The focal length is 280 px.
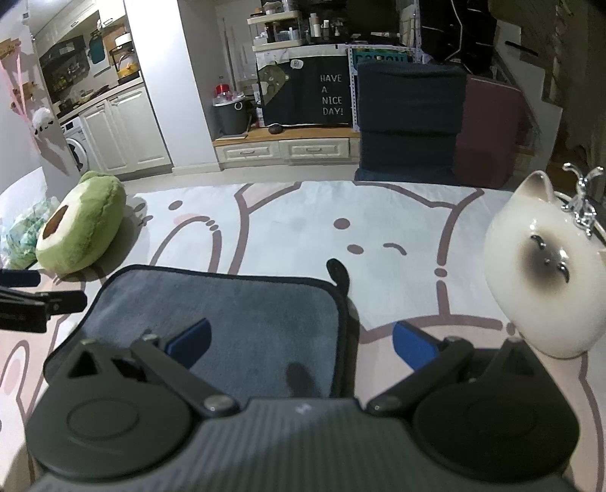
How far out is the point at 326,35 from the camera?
4.341ft

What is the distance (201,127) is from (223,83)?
422mm

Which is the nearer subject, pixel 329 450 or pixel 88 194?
pixel 329 450

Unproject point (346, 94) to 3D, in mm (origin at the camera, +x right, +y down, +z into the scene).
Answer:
(283, -1047, 1577)

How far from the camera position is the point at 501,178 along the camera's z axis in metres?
1.499

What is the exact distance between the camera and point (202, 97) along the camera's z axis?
5.414ft

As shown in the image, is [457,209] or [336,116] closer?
[457,209]

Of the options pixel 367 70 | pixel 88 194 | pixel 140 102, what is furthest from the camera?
pixel 140 102

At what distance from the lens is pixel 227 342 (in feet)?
0.741

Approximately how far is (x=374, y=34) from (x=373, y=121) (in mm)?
1229

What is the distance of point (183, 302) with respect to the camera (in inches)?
10.35

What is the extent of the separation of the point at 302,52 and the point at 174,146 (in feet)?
3.943

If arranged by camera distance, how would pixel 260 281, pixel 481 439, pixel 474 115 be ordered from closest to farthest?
pixel 481 439 < pixel 260 281 < pixel 474 115

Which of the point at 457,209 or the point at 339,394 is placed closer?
the point at 339,394

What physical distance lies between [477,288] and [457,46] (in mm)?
1643

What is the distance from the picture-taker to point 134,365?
0.076 meters

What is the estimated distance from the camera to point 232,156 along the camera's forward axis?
1955mm

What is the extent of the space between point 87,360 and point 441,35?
1820mm

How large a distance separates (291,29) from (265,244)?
174.5cm

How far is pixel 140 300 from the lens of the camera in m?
0.268

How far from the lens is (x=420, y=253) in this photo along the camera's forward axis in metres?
0.284

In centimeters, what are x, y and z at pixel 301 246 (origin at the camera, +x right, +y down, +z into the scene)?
(-0.1, -1.2, 31.0)

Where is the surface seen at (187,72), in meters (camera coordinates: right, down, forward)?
(-0.775, -1.247, 1.477)
